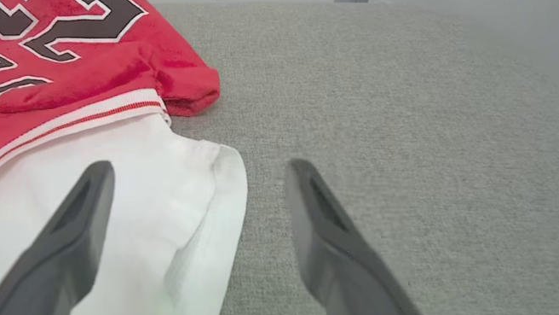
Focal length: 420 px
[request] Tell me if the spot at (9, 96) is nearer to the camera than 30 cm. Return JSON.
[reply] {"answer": true}
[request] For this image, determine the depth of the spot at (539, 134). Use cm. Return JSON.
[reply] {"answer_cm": 29.3}
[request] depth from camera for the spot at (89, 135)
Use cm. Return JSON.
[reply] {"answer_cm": 19.7}
